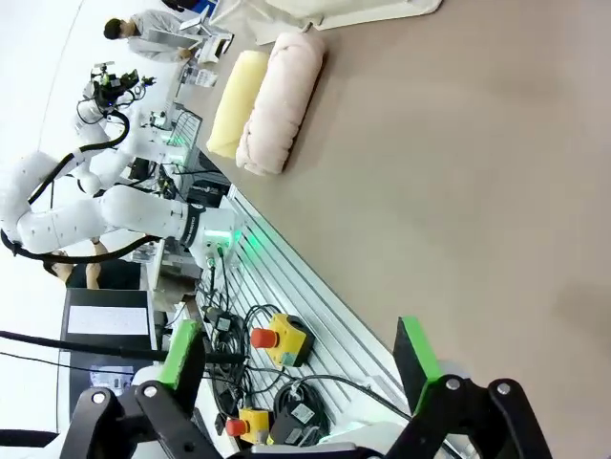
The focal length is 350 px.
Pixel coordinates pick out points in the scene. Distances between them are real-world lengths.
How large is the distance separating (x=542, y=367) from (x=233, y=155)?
60.2cm

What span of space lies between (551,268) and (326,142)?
0.312 m

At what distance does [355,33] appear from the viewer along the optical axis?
1.366ft

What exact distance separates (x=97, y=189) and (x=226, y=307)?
4.165 feet

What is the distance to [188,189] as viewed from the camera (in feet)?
6.534

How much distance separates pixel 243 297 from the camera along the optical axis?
35.20 inches

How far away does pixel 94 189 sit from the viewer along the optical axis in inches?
65.62

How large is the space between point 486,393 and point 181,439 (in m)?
0.090

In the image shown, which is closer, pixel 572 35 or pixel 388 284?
pixel 572 35

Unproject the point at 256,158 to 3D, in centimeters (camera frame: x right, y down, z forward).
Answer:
(-7.1, -10.9, 47.0)

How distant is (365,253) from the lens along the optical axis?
340mm

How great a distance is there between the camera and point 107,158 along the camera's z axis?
1771 millimetres

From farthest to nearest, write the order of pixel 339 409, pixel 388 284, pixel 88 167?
pixel 88 167
pixel 339 409
pixel 388 284

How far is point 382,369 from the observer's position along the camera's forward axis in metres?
0.475

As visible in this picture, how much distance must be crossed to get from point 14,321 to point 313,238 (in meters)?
4.424

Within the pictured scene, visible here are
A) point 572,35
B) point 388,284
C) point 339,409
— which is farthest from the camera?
point 339,409

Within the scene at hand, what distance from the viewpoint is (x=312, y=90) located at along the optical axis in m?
0.481

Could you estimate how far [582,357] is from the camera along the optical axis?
0.511ft

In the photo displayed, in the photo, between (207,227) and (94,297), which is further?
(94,297)

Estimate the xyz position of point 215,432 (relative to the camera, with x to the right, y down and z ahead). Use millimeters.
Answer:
(-253, 539, 829)

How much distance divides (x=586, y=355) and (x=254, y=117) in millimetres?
467

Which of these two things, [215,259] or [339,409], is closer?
[339,409]

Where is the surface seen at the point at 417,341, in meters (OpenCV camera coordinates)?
(0.040, 0.038, 0.118)
